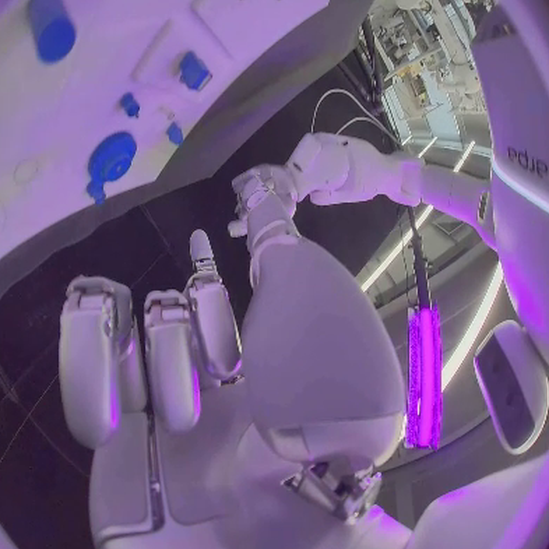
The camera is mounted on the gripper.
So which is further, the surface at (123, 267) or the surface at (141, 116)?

The surface at (123, 267)

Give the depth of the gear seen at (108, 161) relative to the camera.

13.3 centimeters

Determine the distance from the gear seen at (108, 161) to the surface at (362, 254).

158.0 centimeters

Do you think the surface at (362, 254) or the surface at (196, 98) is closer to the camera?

The surface at (196, 98)

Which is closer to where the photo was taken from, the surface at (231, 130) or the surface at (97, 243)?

The surface at (231, 130)

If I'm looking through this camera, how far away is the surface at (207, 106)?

24.2 centimeters

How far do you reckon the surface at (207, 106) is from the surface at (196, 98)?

6.3 centimeters

